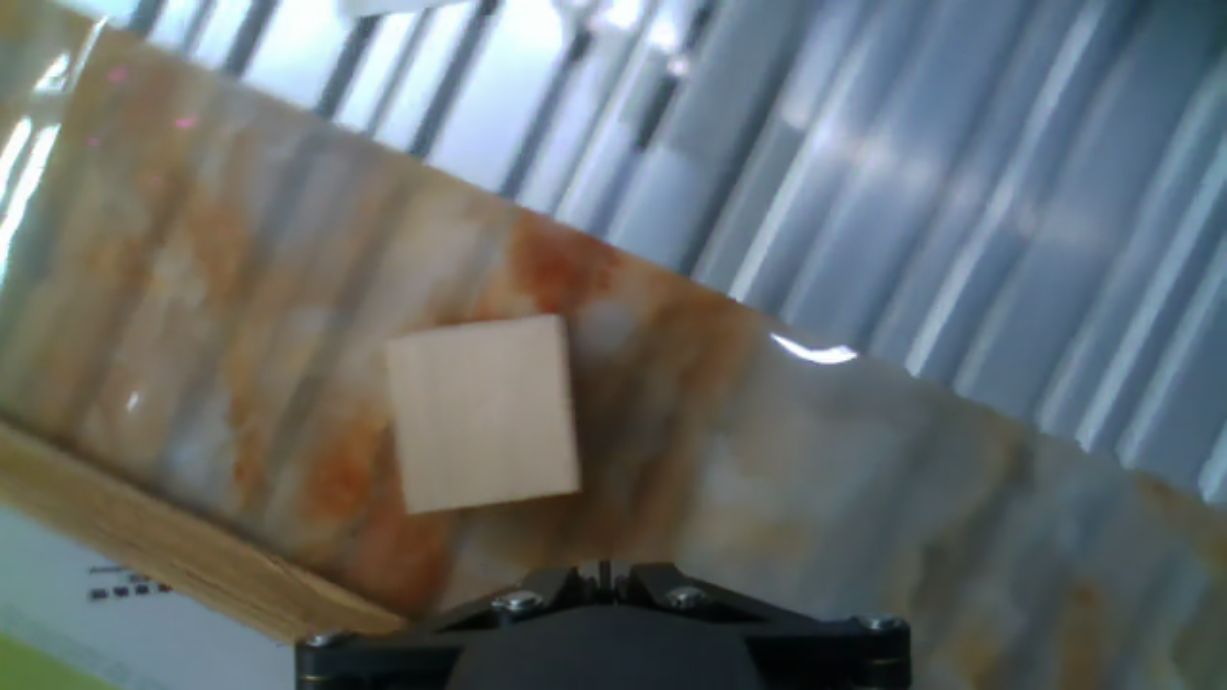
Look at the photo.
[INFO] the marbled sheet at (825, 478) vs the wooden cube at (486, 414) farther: marbled sheet
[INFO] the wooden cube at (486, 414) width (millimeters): 60
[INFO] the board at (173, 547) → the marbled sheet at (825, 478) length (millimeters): 262
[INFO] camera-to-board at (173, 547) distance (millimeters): 342
